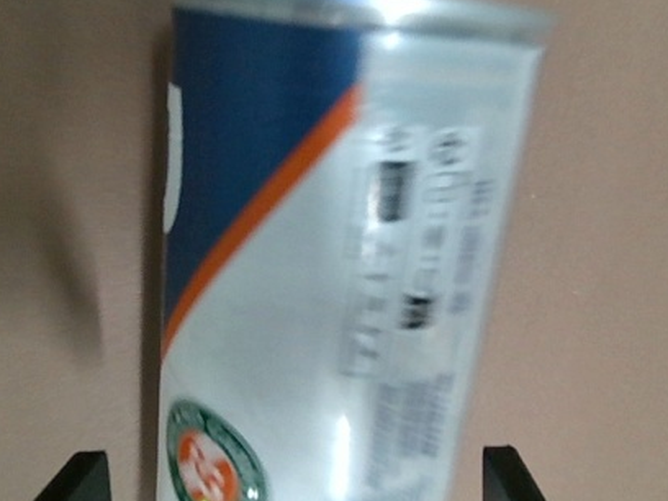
[request] So how far is the can located at [336, 324] from the spot at pixel [482, 272]?
[reply] 4.4 centimetres
[request] What's the distance between the spot at pixel [457, 284] and the spot at pixel [583, 480]?
[reply] 13.1 centimetres
[request] How far does the can located at [336, 324] lie from the point of view of this shot?
[reply] 13.1 centimetres
[request] Taking depth into account, what's the distance between the spot at pixel [81, 320] and the spot at pixel [117, 259]?
[reply] 2.1 centimetres
